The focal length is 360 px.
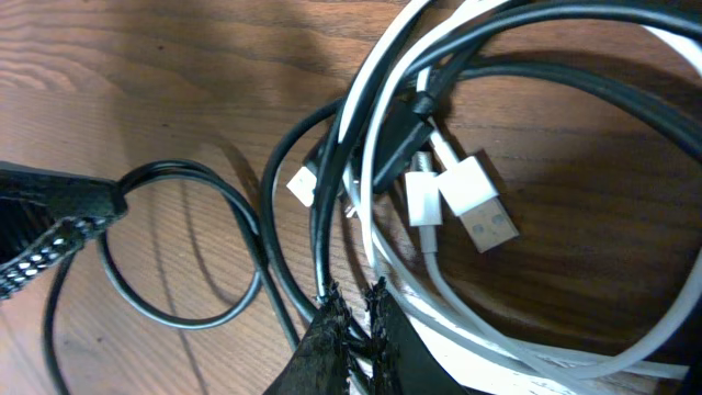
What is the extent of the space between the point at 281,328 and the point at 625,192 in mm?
130

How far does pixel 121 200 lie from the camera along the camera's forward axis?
0.15m

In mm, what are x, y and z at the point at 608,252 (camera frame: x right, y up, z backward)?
(66, -14, -89)

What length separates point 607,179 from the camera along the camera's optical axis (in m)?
0.09

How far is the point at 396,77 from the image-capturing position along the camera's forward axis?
0.10 meters

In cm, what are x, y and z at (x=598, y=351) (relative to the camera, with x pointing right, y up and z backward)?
(6.5, -4.0, -9.1)

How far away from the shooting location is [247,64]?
6.32 inches

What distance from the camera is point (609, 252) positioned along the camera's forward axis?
0.09 meters

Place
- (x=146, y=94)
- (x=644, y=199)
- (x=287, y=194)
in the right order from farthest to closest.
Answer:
(x=146, y=94)
(x=287, y=194)
(x=644, y=199)

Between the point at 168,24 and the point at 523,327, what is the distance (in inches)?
8.66

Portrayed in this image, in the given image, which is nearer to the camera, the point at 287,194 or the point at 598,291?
the point at 598,291

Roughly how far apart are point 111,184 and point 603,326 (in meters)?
0.18

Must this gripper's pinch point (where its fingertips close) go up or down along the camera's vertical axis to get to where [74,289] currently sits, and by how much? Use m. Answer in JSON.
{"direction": "down", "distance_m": 0.037}

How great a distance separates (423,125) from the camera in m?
0.10

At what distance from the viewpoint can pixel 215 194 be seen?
0.17 meters

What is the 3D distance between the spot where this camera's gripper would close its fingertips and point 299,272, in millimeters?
54

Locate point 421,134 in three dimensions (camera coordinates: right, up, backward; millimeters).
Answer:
(21, 18, -103)

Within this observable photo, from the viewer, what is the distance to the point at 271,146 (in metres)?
0.15

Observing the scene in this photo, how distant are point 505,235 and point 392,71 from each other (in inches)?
2.23

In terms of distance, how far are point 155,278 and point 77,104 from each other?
0.507ft

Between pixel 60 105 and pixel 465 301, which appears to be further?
pixel 60 105

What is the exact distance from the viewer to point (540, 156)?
9.7cm

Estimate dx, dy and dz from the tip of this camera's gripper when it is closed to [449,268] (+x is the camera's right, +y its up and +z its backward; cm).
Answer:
(3.2, 1.2, -1.7)

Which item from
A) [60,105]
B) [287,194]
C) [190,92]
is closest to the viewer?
[287,194]

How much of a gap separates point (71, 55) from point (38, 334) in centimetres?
24.3

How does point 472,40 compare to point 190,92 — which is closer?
point 472,40

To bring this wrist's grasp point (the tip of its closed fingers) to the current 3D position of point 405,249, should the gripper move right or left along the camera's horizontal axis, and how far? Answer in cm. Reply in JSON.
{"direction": "right", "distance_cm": 1.9}
